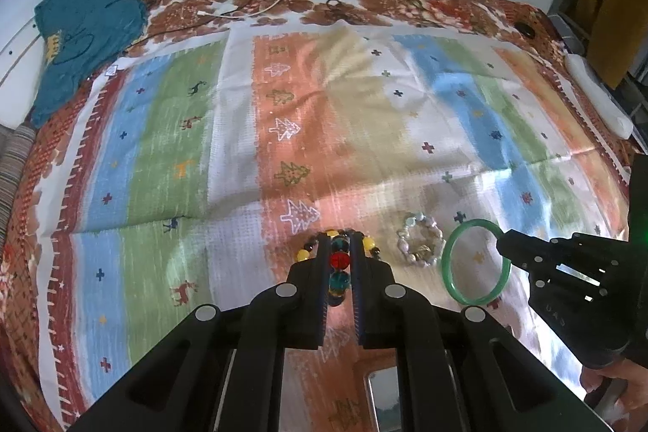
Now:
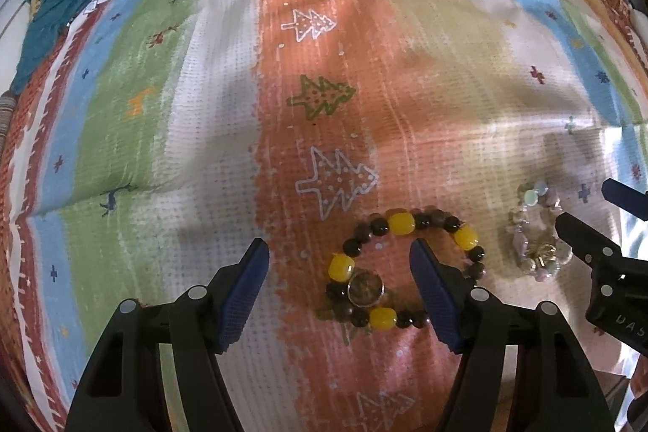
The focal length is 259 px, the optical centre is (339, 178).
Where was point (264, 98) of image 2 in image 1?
[262, 174]
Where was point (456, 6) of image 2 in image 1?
[377, 107]
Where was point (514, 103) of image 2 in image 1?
[400, 170]
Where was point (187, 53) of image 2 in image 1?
[212, 140]
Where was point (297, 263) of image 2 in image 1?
[281, 255]
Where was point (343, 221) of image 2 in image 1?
[303, 235]
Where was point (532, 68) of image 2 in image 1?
[424, 143]
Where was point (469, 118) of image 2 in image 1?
[370, 182]
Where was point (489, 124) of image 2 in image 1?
[380, 184]
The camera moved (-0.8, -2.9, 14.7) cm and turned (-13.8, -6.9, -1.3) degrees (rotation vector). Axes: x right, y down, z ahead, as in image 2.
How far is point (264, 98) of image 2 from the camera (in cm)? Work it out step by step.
In image 1: (262, 174)
Lens distortion: small
Without the rotation = (262, 174) rotated by (13.8, 6.9, 1.3) degrees = (294, 110)
Disparity in x = 294 - 264 = 30 px
Pixels from centre = 294 - 339 = -45 px
Depth = (focal length * move right - pixels from centre * move ahead) / disparity = (259 * (-0.8) - (-45) * 14.7) / 30 = (-207.2 - (-661.5)) / 30 = 454.3 / 30 = 15.1 cm
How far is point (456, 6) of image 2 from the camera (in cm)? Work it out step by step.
In image 1: (377, 107)
Lens distortion: too large to triangulate
Estimated depth ~ 18.8 cm
